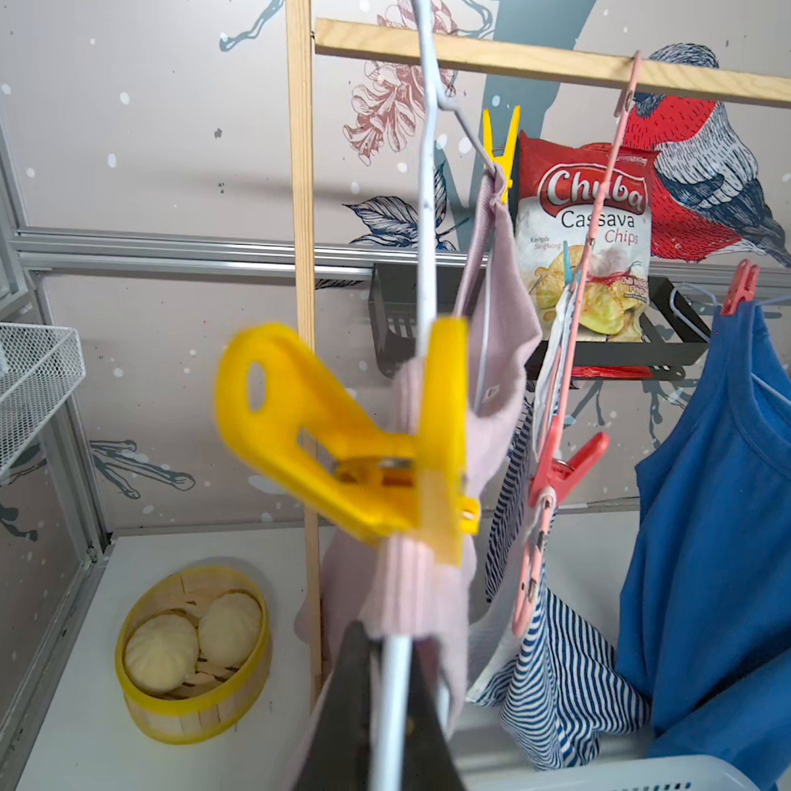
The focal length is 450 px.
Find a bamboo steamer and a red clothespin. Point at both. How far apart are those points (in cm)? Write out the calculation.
Bamboo steamer: pixel (183, 718), depth ~ 44.7 cm
Red clothespin: pixel (741, 292), depth ~ 43.2 cm
Gap in the image plane ~ 67.9 cm
Depth gap = 44.7 - 43.2 = 1.5 cm
Straight-line distance = sqrt(gap in the image plane**2 + depth gap**2) = sqrt(67.9**2 + 1.5**2) = 67.9 cm
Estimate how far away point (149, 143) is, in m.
0.49
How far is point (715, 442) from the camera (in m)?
0.44
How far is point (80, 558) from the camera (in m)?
0.68
